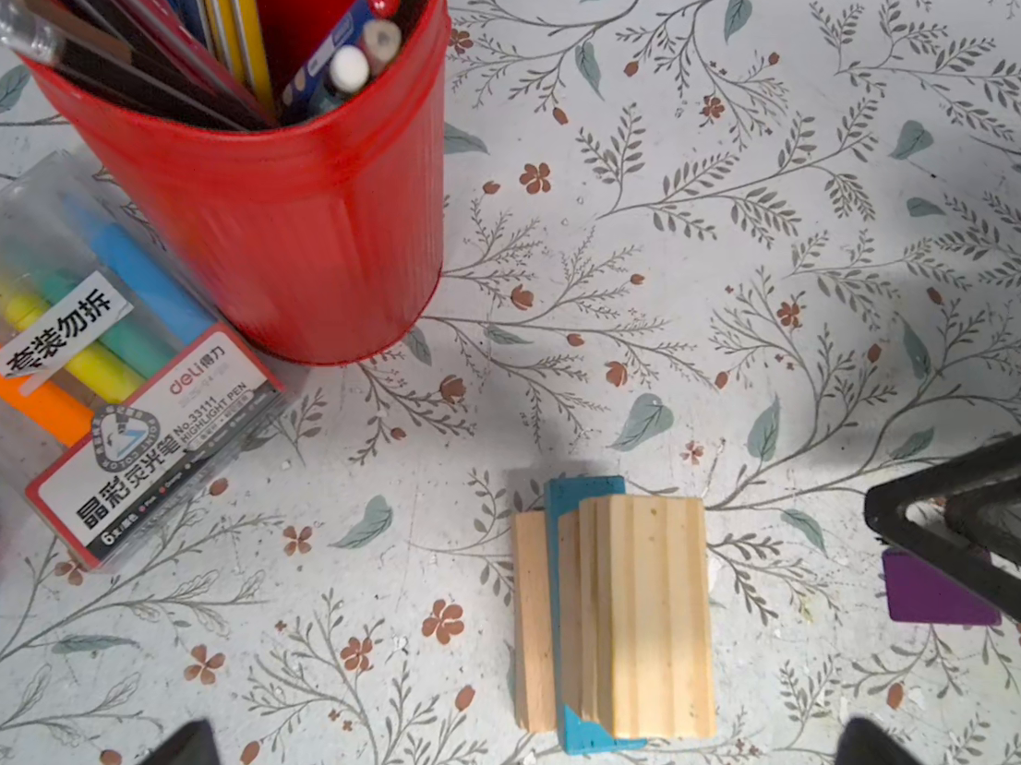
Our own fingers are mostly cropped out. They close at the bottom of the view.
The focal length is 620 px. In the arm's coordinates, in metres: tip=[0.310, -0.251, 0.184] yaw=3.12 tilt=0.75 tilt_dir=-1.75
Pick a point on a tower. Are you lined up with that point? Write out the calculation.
Tower: pixel (646, 615)
Spot straight below the gripper: (461, 652)
Error right in the image ≈ 0.046 m
Error up in the image ≈ 0.017 m
Image right, in the arm's axes = (cos(yaw), sin(yaw)) = (cos(3.12), sin(3.12)) = (-1.000, 0.022)
Image up, in the arm's axes = (-sin(yaw), cos(yaw)) = (-0.022, -1.000)
Move = error right · image right + error up · image up = 0.046 · (-1.000, 0.022) + 0.017 · (-0.022, -1.000) = (-0.046, -0.016) m
New position = tip + move = (0.310, -0.251) + (-0.046, -0.016) = (0.264, -0.267) m
Length of the move = √((-0.046)² + (-0.016)²) = 0.049 m
Lined up (within 0.02 m)? 0.049 ≥ 0.02, so no
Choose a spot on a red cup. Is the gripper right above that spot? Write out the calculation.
Red cup: pixel (291, 213)
Spot straight below the gripper: (461, 652)
Error right in the image ≈ -0.052 m
Error up in the image ≈ 0.110 m
Image right, in the arm's axes = (cos(yaw), sin(yaw)) = (cos(3.12), sin(3.12)) = (-1.000, 0.022)
Image up, in the arm's axes = (-sin(yaw), cos(yaw)) = (-0.022, -1.000)
Move = error right · image right + error up · image up = -0.052 · (-1.000, 0.022) + 0.110 · (-0.022, -1.000) = (0.050, -0.111) m
New position = tip + move = (0.310, -0.251) + (0.050, -0.111) = (0.360, -0.362) m
Length of the move = √(0.050² + (-0.111)²) = 0.122 m
Lined up (within 0.02 m)? 0.122 ≥ 0.02, so no
